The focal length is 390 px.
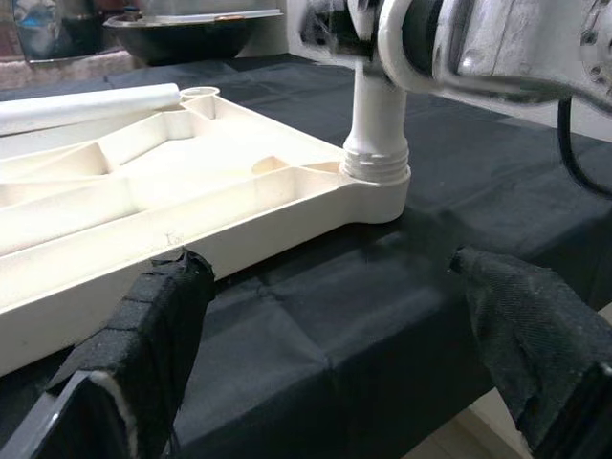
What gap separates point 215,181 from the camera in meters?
0.284

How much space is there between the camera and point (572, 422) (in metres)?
0.063

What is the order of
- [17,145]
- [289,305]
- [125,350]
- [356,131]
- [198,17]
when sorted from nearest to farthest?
[125,350] < [289,305] < [356,131] < [17,145] < [198,17]

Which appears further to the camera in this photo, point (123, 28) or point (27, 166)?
point (123, 28)

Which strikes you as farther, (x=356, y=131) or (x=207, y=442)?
(x=356, y=131)

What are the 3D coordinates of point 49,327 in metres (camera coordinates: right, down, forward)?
(-0.122, 0.046, 0.182)

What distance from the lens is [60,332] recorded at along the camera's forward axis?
18.5 centimetres

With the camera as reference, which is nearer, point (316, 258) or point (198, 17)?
point (316, 258)

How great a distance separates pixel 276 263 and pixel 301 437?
10.0 cm

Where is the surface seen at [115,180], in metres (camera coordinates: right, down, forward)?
(-0.136, -0.036, 0.274)

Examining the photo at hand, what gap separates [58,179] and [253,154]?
16.4 cm

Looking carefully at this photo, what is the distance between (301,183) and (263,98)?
0.359m

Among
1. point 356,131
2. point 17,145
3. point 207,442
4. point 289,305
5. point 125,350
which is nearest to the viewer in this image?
point 125,350

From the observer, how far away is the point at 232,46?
86.1cm

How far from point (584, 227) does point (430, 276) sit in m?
0.137

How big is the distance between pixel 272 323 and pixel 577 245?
8.84 inches

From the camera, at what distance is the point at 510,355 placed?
0.078m

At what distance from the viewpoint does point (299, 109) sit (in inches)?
21.08

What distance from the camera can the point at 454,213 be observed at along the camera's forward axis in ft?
0.955

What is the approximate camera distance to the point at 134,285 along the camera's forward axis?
8.0 centimetres

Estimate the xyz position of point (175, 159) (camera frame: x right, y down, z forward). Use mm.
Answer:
(-128, -69, 376)

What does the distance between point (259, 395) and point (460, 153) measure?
333 mm

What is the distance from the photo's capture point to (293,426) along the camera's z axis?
0.174m
